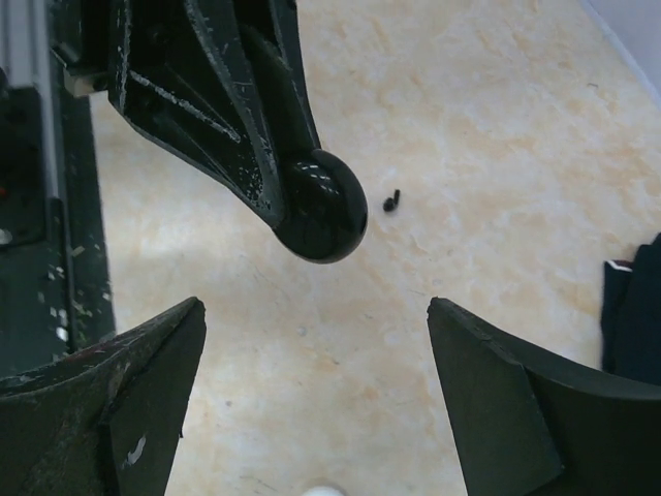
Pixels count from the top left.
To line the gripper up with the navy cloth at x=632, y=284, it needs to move 12.1 inches to the right.
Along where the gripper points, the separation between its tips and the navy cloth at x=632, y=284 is 6.0 inches.
